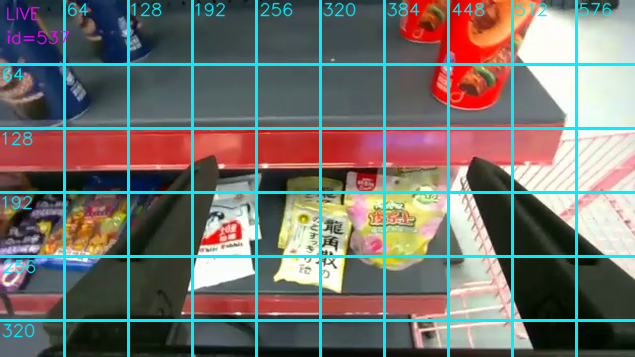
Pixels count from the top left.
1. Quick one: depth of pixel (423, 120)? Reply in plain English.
In this image, the depth of pixel (423, 120) is roughly 305 mm.
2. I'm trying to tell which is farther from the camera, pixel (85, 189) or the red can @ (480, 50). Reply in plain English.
Ranking pixel (85, 189) and the red can @ (480, 50) by depth, the farther comes out as pixel (85, 189).
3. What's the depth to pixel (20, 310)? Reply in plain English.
Pixel (20, 310) lies at roughly 662 mm from the camera.
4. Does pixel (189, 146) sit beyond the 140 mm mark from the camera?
yep
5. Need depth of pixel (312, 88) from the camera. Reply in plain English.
Relative to the camera, pixel (312, 88) sits at a depth of 346 mm.
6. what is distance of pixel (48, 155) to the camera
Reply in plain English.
The camera sees pixel (48, 155) at a depth of 326 mm.
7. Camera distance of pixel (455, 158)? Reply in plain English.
The estimated depth of pixel (455, 158) from the camera is 323 mm.
